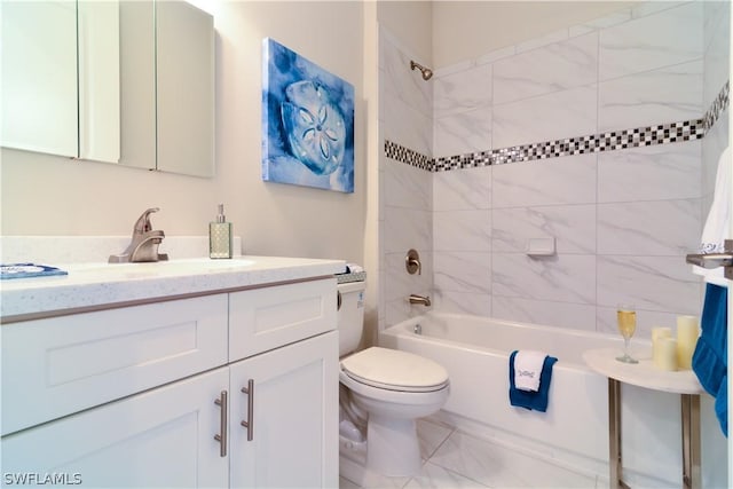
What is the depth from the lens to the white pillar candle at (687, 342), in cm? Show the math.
Edge pixels: (687, 315), (687, 369)
Physical size parallel to the image plane ≈ 19.5 cm
Apparent size = 369 - 315 = 54 px
Focal length ≈ 340 px
Depth = focal length × physical size / apparent size = 340 × 19.5 / 54 = 122.8 cm
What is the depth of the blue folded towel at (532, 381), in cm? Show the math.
Edge pixels: (531, 351), (531, 410)
Physical size parallel to the image plane ≈ 26.9 cm
Apparent size = 410 - 351 = 59 px
Depth = focal length × physical size / apparent size = 340 × 26.9 / 59 = 155.0 cm
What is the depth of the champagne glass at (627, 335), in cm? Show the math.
Edge pixels: (627, 308), (627, 362)
Physical size parallel to the image plane ≈ 21.2 cm
Apparent size = 362 - 308 = 54 px
Depth = focal length × physical size / apparent size = 340 × 21.2 / 54 = 133.5 cm
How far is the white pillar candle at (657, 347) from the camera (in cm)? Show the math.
Edge pixels: (661, 326), (661, 366)
Physical size parallel to the image plane ≈ 14.9 cm
Apparent size = 366 - 326 = 40 px
Depth = focal length × physical size / apparent size = 340 × 14.9 / 40 = 126.7 cm
